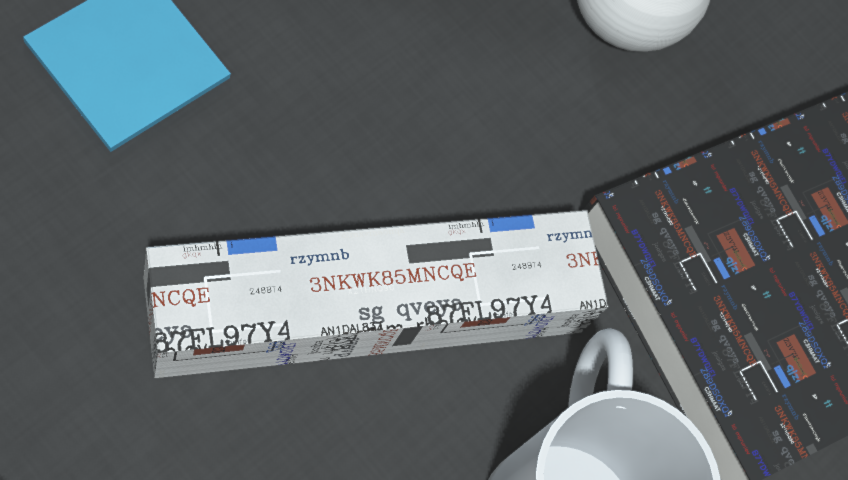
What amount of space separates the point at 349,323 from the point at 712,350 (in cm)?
16.6

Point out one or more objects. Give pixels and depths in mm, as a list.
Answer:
- mug [612,430]: 602 mm
- tile [126,63]: 658 mm

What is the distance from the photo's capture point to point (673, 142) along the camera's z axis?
2.331 ft

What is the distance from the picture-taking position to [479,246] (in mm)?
624

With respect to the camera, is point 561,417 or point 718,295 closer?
point 561,417

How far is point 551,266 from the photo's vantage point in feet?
2.06

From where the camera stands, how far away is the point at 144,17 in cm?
66.8

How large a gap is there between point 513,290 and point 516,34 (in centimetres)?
15.5

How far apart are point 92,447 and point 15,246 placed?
0.10 m

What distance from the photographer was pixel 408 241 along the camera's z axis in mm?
618

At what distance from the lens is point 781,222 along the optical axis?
2.205 feet

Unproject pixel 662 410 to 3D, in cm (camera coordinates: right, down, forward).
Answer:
(9.3, 6.7, 56.2)

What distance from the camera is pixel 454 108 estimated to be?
69.1 centimetres

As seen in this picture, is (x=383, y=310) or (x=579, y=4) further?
(x=579, y=4)

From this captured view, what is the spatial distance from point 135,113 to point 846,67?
0.37 m

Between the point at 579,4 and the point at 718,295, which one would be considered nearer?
the point at 718,295

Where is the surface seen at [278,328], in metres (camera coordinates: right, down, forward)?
(-0.060, 0.037, 0.592)

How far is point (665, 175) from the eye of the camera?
2.191 feet
